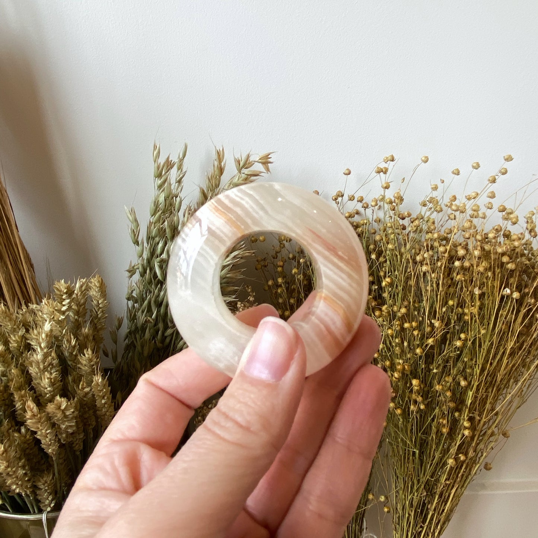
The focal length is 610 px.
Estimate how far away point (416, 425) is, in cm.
24.1
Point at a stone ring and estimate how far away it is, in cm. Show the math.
Pixel: (247, 221)
Opposite edges: (166, 277), (367, 266)
Size in the image = sqrt((367 - 166)^2 + (277 - 266)^2) = 201 px
Real size: about 5.5 cm
Depth = focal length * real size / size in the image = 610 * 5.5 / 201 = 16.7 cm
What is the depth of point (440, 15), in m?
0.229
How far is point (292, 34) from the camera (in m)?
0.231
